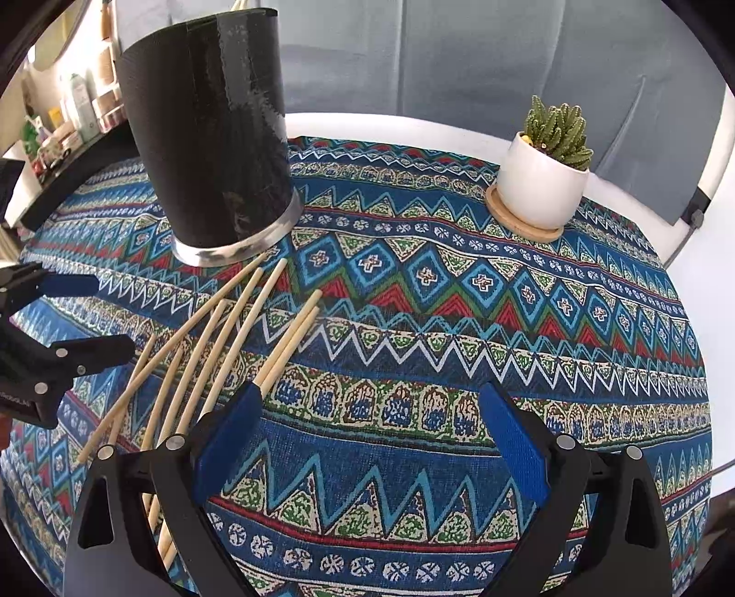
Input: Estimate the camera's range to point (413, 77).
Output: Point (413, 77) sits about 11.4 inches away.
Input: Based on this photo, what's the distance between point (371, 447) and point (200, 425)?
Output: Looks like 3.0 inches.
Input: From the camera's point of view, how much farther is point (361, 102) than point (308, 535)?
Output: 9.7 inches more distance.
Input: Please estimate how far point (291, 190) lies from point (361, 102).
Output: I get 10.0 inches.
Input: camera to point (291, 190) longer than camera to point (313, 396)? Return a boolean.
Output: true
Input: Determine whether point (200, 425) is located at a distance greater than 2 inches from the camera. Return a boolean.
Output: true
Input: Taking 10 inches as the threshold, is point (371, 447) beyond it from the camera? Return a boolean.
Output: false
